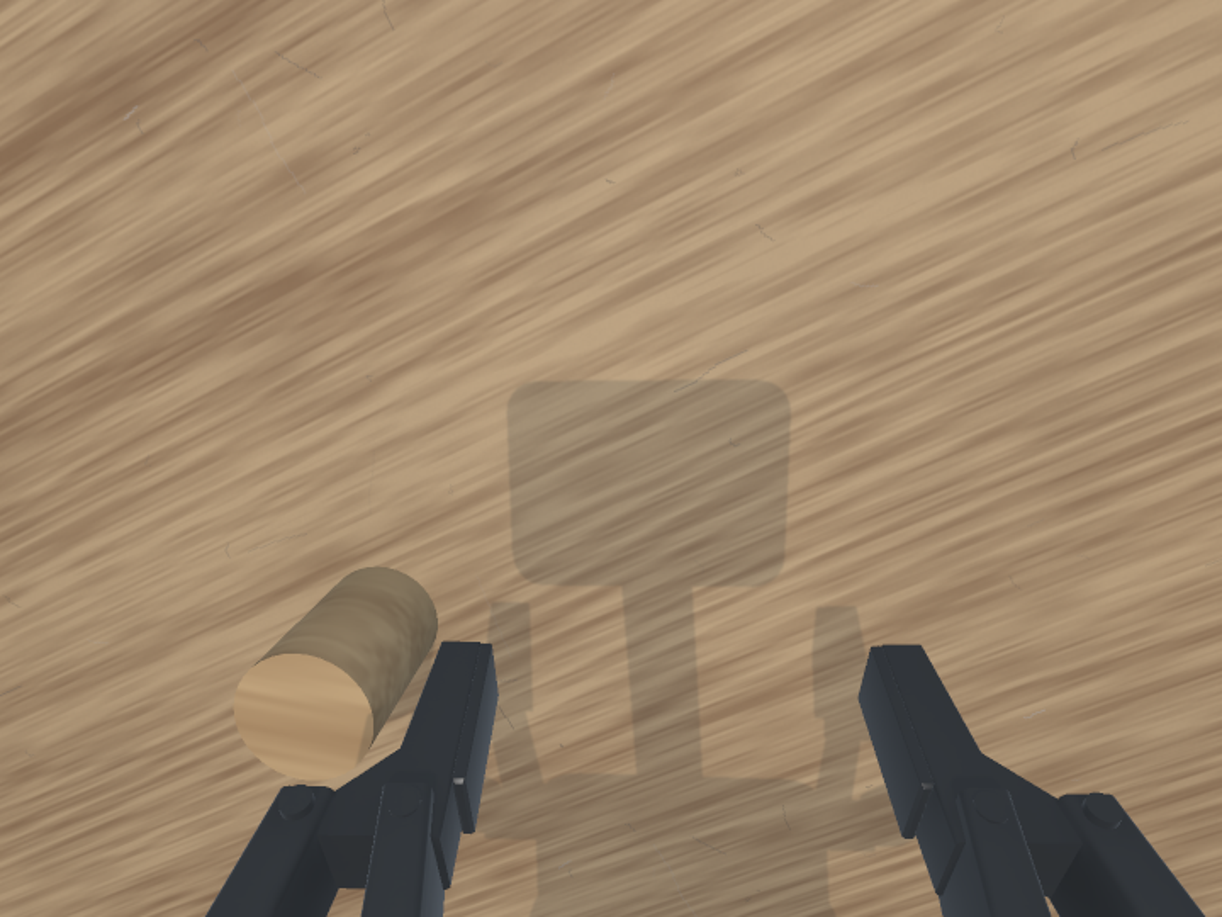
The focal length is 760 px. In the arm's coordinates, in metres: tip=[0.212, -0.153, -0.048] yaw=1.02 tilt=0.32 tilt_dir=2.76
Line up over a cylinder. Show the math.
Cylinder: at (336, 675)
Going straight down, the gripper lands at: (676, 568)
Gap right in the image ≈ -0.066 m
Gap up in the image ≈ -0.005 m
Image right, in the arm's axes = (cos(yaw), sin(yaw)) = (cos(1.02), sin(1.02)) = (0.523, 0.852)
Image up, in the arm's axes = (-sin(yaw), cos(yaw)) = (-0.852, 0.523)
Move = gap right × image right + gap up × image up = -0.066 × (0.523, 0.852) + (-0.005) × (-0.852, 0.523) = (-0.030, -0.059) m
New position = tip + move = (0.212, -0.153) + (-0.030, -0.059) = (0.182, -0.212) m
Distance to move = √((-0.030)² + (-0.059)²) = 0.066 m
Lined up before the move (within 0.02 m)? 0.066 ≥ 0.02, so no
